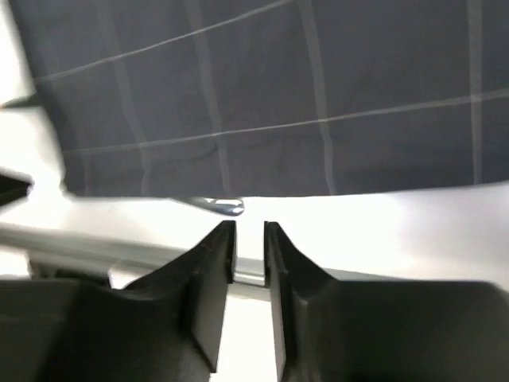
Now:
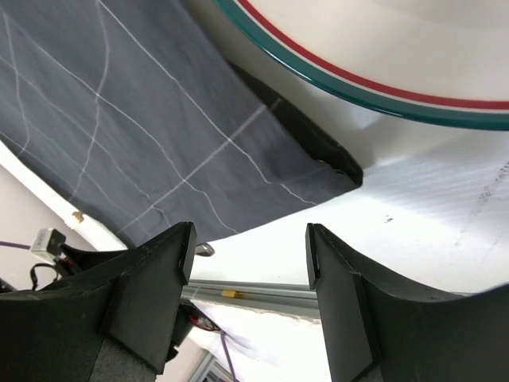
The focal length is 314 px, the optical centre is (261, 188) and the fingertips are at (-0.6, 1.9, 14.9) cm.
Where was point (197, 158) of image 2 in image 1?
[375, 103]
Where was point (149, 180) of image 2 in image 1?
[248, 104]
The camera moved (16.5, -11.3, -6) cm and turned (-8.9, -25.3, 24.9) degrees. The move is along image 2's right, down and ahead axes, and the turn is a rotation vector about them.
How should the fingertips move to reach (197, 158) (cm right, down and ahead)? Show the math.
Same point in image 1: (375, 103)
Lens distortion: small
Without the rotation = (375, 103) rotated by (8.9, 25.3, -24.9) degrees = (504, -81)
Disparity in x = 504 - 197 = 307 px
Pixels from centre = 504 - 261 = 243 px
Depth = (focal length × move right - pixels from centre × move ahead) / disparity = (314 × 16.5 - 243 × (-6)) / 307 = (5181 - (-1458)) / 307 = 6639 / 307 = 21.6 cm
Right of the camera = (x - centre x) × depth / focal length = (197 - 261) × 21.6 / 314 = -4.4 cm
Down from the camera = (y - centre y) × depth / focal length = (158 - 188) × 21.6 / 314 = -2.1 cm
Offset = (right, down, depth) - fingertips = (-4.4, -2.1, 21.6) - (-0.6, 1.9, 14.9) = (-3.8, -4.0, 6.7) cm
Between the fingers? no
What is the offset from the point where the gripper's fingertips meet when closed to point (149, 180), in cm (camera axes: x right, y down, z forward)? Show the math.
Same point in image 1: (248, 104)
Lens distortion: small
Without the rotation = (248, 104) rotated by (8.9, 25.3, -24.9) degrees = (341, 26)
Disparity in x = 341 - 149 = 192 px
Pixels from centre = 341 - 261 = 80 px
Depth = (focal length × move right - pixels from centre × move ahead) / disparity = (314 × 16.5 - 80 × (-6)) / 192 = (5181 - (-480)) / 192 = 5661 / 192 = 29.5 cm
Right of the camera = (x - centre x) × depth / focal length = (149 - 261) × 29.5 / 314 = -10.5 cm
Down from the camera = (y - centre y) × depth / focal length = (180 - 188) × 29.5 / 314 = -0.8 cm
Offset = (right, down, depth) - fingertips = (-10.5, -0.8, 29.5) - (-0.6, 1.9, 14.9) = (-9.9, -2.7, 14.6) cm
Between the fingers? no
